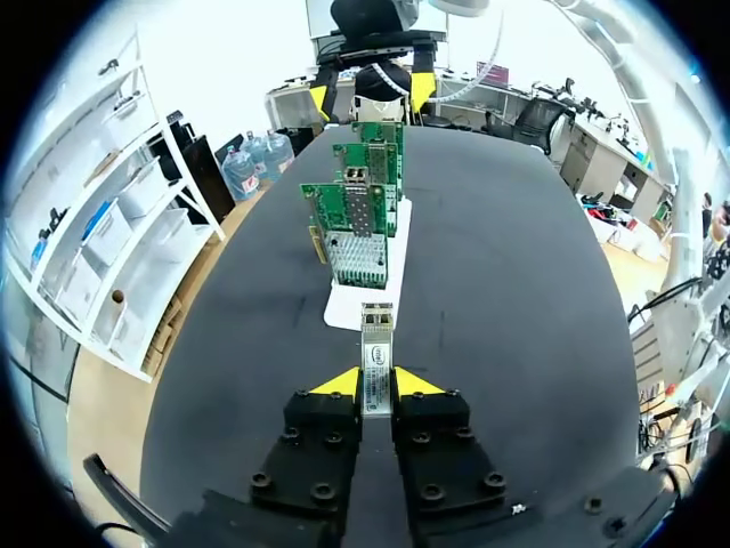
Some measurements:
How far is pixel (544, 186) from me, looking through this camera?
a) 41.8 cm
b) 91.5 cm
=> a)
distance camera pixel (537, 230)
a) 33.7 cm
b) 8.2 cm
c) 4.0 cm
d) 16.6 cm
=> a)
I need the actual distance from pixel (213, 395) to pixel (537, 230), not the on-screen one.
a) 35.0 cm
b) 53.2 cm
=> b)
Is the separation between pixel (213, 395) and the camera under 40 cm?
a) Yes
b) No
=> a)
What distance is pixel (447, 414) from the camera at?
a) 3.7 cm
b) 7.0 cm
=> b)
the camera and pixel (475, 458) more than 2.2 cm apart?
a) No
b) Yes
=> b)
